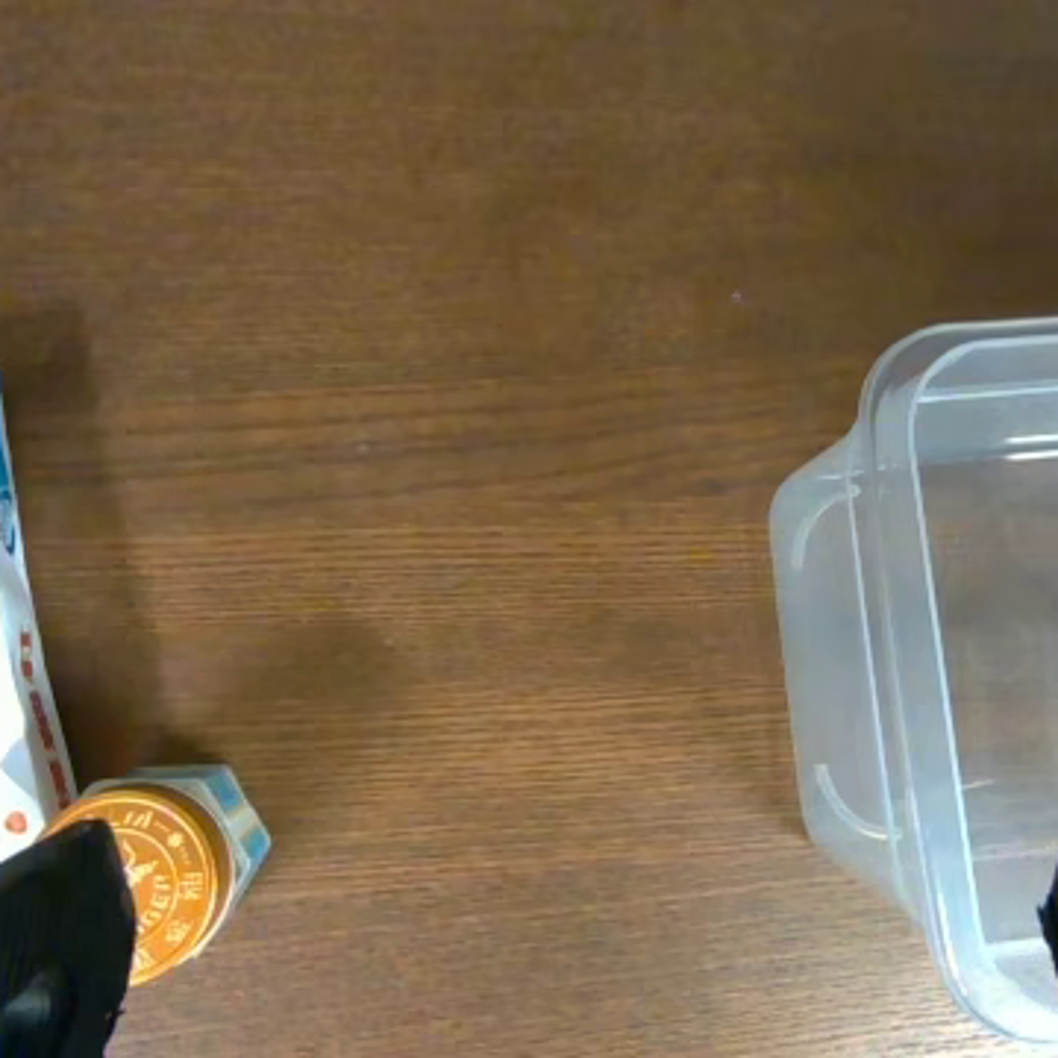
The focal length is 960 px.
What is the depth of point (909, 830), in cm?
16.7
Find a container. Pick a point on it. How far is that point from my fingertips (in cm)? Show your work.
Where the fingertips would meet: pixel (591, 869), depth ≈ 9.5 cm
Container: pixel (174, 809), depth ≈ 19.3 cm
Ahead = object depth − fingertip depth = 19.3 − 9.5 = 9.8 cm
Right of the fingertips ≈ -8.6 cm
Down from the fingertips ≈ 2.3 cm
Straight-line distance = √(ahead² + right² + down²) = √(9.8² + (-8.6)² + 2.3²) = 13.2 cm
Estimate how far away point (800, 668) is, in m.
0.27
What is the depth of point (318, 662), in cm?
25.2
